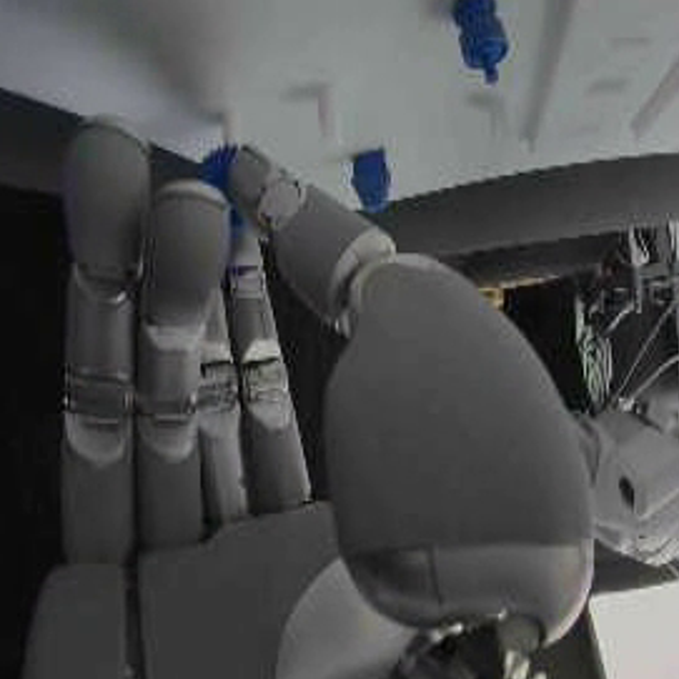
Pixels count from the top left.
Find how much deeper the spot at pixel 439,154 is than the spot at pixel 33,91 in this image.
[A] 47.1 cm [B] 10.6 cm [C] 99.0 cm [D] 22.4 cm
B
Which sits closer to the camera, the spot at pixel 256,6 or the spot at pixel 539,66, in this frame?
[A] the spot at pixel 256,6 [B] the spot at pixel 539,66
A
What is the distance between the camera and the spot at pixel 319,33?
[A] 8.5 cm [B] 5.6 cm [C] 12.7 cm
A
